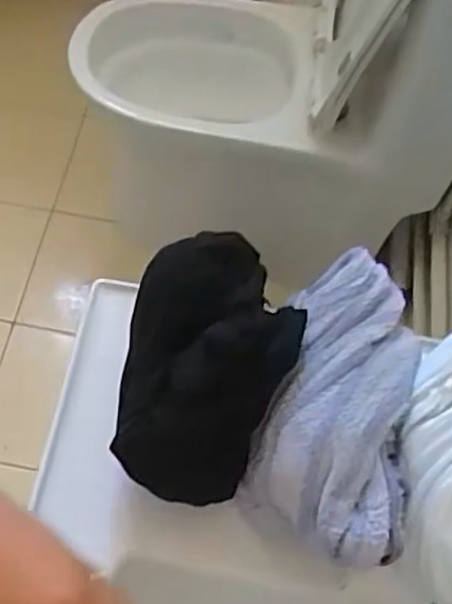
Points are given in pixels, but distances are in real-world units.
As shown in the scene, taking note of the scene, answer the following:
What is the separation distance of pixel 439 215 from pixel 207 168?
45.0 cm

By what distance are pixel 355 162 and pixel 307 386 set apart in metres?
0.874

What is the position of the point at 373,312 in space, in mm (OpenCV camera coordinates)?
(88, 8, 438)

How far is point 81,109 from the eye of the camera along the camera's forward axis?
1.522 m

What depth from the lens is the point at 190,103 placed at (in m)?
1.413

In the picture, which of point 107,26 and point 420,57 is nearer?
point 420,57

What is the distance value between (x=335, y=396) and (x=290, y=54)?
107.2 centimetres

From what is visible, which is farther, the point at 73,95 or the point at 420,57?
the point at 73,95

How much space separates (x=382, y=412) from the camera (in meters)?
0.391

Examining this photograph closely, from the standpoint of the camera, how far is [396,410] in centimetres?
39.4

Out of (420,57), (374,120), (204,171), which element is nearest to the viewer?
(420,57)

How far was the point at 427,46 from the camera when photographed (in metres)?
1.053

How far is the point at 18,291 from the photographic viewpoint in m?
1.640

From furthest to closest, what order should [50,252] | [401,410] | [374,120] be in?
[50,252]
[374,120]
[401,410]

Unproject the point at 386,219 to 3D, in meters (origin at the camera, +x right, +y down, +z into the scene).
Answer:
(0.281, -0.141, 1.312)

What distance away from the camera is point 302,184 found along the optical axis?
50.95 inches

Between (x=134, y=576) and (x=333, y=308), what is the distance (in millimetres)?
208

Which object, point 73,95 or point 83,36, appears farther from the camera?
point 73,95

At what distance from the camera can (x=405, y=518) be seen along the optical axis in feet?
1.249

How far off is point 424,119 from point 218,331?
0.836 meters

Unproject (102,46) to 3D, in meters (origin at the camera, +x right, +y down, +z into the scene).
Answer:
(-0.223, -0.450, 1.294)

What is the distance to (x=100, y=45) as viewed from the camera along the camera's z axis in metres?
1.291

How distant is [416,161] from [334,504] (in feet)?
2.985
